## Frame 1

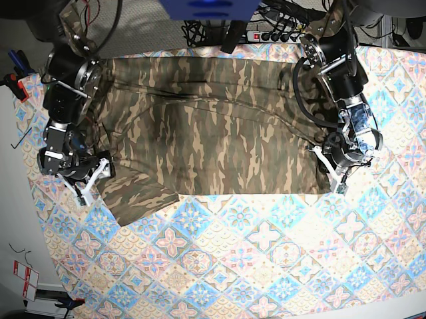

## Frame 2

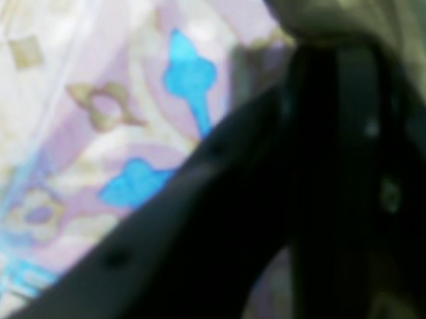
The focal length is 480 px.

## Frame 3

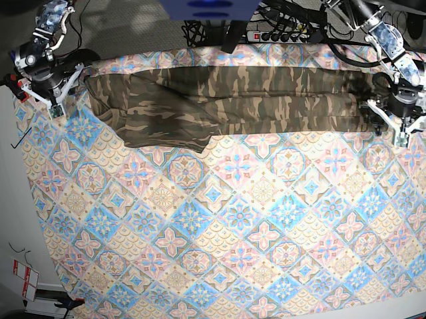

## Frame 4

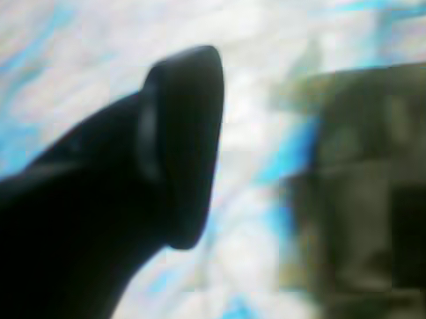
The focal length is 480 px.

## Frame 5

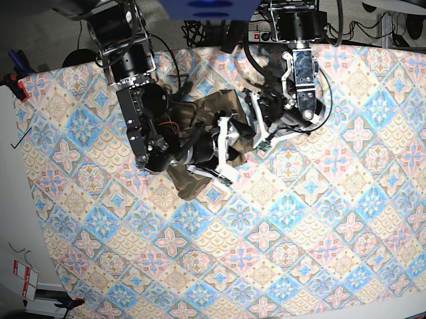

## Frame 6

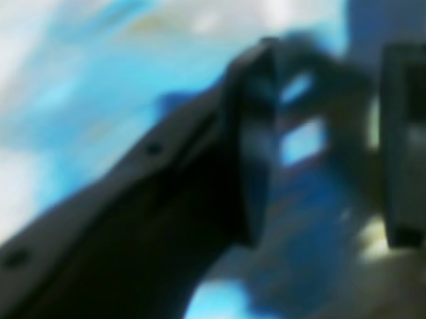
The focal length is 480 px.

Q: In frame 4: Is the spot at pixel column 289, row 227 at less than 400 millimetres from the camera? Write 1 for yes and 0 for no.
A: 1
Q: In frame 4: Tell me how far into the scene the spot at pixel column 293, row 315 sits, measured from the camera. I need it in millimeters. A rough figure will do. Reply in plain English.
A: Looks like 245 millimetres.
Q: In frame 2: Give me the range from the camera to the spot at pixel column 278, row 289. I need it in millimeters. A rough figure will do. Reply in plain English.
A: Maybe 119 millimetres.
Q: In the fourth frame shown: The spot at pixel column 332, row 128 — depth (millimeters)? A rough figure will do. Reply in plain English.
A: Roughly 228 millimetres.
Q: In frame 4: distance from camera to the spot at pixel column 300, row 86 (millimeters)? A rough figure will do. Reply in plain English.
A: I'd estimate 238 millimetres.
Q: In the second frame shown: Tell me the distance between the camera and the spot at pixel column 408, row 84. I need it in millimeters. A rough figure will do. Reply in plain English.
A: Its depth is about 93 millimetres.
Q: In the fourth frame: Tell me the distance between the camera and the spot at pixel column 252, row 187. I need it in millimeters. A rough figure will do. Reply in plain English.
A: Roughly 255 millimetres from the viewpoint.
